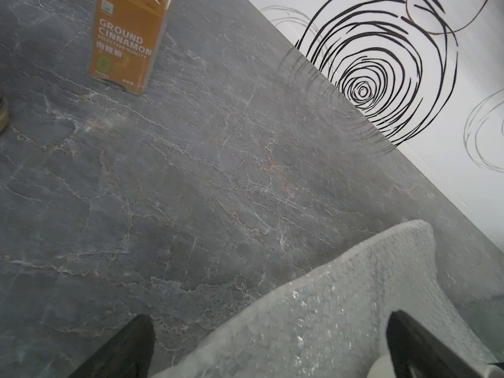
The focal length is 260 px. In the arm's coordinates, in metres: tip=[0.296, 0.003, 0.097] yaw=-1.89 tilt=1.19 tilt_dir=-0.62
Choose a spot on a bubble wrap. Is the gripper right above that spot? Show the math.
Bubble wrap: pixel (330, 353)
Where the gripper would land: (175, 338)
Error right in the image ≈ 0.127 m
Error up in the image ≈ -0.005 m
Image right, in the arm's axes = (cos(yaw), sin(yaw)) = (cos(-1.89), sin(-1.89)) = (-0.314, -0.949)
Image up, in the arm's axes = (-sin(yaw), cos(yaw)) = (0.949, -0.314)
Move = error right × image right + error up × image up = 0.127 × (-0.314, -0.949) + (-0.005) × (0.949, -0.314) = (-0.045, -0.119) m
Goal = tip + move = (0.296, 0.003) + (-0.045, -0.119) = (0.251, -0.116) m
Distance to move = √((-0.045)² + (-0.119)²) = 0.127 m
Lined up (within 0.02 m)? 0.127 ≥ 0.02, so no
